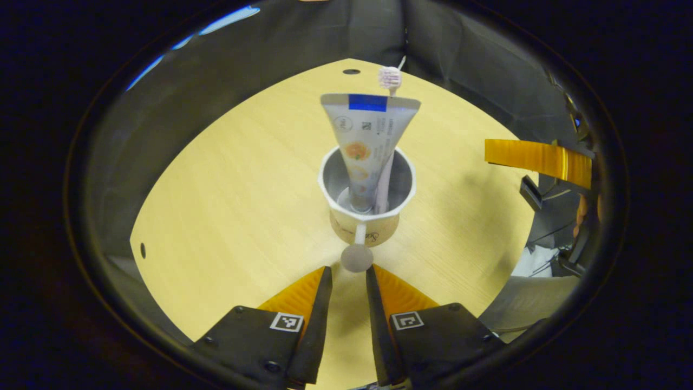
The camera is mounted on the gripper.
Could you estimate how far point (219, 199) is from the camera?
Close to 210 millimetres.
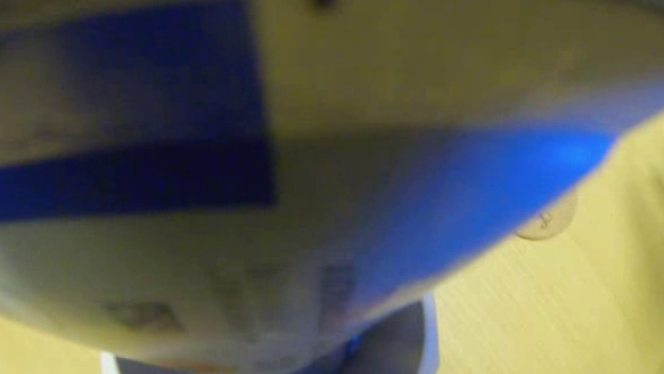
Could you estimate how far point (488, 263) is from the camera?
Close to 213 millimetres.
